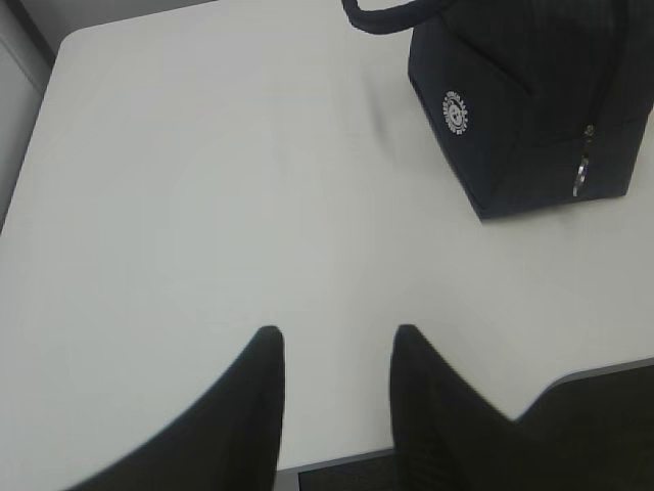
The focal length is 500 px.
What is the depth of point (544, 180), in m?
0.368
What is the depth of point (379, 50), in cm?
57.7
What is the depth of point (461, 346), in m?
0.354
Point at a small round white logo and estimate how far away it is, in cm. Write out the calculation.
Pixel: (455, 112)
Edge pixels: (455, 92), (455, 133)
Apparent size = 133 - 92 = 41 px
True size ≈ 3.4 cm
Depth = focal length * true size / apparent size = 500 * 3.4 / 41 = 41.5 cm
